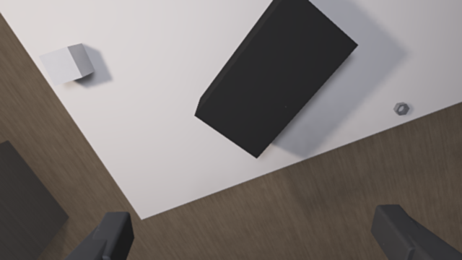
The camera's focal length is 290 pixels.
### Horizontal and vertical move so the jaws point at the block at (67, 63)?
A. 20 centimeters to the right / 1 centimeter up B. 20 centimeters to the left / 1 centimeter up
B

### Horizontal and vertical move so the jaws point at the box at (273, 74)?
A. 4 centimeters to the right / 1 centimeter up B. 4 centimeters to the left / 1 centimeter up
A

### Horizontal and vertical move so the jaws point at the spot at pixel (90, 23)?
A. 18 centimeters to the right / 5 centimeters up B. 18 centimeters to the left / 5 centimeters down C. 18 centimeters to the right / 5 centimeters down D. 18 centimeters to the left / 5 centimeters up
D

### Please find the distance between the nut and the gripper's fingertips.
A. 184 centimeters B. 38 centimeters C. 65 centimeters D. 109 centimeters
B

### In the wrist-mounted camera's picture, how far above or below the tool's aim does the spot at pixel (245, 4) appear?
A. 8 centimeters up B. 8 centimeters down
A

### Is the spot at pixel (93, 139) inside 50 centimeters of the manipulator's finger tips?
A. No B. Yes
B

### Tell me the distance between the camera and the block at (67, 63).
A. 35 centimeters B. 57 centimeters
A

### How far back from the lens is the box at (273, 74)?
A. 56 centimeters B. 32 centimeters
B

